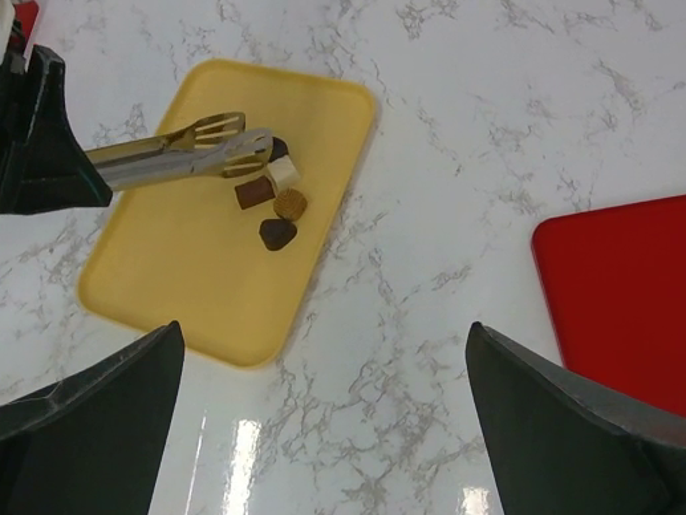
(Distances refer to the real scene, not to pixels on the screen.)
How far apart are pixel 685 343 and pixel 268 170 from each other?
0.384m

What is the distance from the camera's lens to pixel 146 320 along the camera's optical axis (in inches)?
18.76

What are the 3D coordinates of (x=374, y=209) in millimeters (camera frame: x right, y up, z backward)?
(30, 45, -489)

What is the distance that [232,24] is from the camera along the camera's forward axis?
1.995 ft

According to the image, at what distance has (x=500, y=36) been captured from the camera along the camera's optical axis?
1.785 feet

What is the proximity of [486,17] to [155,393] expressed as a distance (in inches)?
21.87

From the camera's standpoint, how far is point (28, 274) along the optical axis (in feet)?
1.703

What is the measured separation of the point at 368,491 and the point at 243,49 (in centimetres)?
48.0

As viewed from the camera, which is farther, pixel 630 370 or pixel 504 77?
pixel 504 77

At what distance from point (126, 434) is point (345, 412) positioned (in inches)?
13.04

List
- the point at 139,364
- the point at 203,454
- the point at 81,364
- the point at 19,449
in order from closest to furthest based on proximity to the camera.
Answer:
1. the point at 19,449
2. the point at 139,364
3. the point at 203,454
4. the point at 81,364

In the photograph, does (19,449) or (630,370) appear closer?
(19,449)

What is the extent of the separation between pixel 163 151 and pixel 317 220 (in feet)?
0.497

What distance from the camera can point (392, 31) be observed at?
569 mm

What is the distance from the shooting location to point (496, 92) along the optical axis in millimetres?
519

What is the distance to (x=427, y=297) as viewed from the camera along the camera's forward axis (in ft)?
1.474

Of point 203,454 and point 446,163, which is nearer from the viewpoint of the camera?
point 203,454

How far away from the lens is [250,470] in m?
0.416

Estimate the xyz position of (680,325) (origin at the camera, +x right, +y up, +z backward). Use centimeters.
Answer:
(26.2, -5.3, -40.5)

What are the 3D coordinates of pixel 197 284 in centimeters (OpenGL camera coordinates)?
(-13.7, -2.6, -48.3)

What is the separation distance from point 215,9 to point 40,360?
442 mm

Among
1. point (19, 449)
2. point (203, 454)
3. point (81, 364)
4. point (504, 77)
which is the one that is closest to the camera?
point (19, 449)

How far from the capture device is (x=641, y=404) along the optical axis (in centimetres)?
8.8
